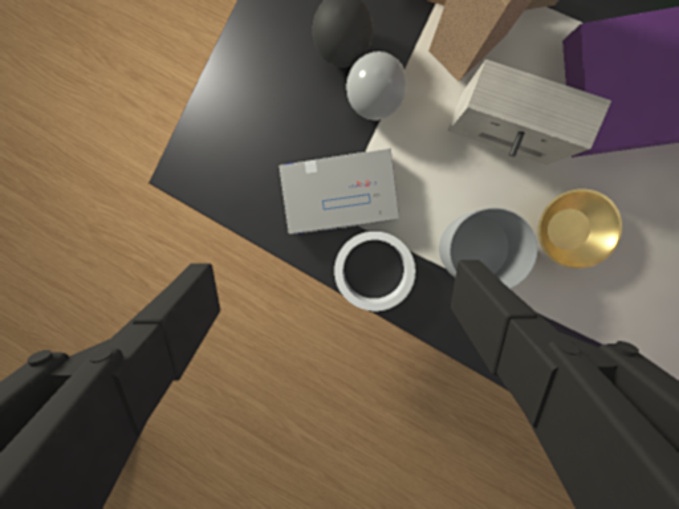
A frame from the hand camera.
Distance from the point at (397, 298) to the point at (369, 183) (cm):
14
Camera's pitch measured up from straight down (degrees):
6
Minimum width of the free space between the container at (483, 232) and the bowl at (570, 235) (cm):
2
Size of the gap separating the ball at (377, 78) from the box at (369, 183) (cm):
3
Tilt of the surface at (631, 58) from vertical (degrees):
90
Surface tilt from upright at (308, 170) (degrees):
90
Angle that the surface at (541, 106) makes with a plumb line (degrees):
90
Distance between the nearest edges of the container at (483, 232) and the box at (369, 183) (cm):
5
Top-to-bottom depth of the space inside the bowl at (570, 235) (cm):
2
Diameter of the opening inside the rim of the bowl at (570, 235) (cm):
8
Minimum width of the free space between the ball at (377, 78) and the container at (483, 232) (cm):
14
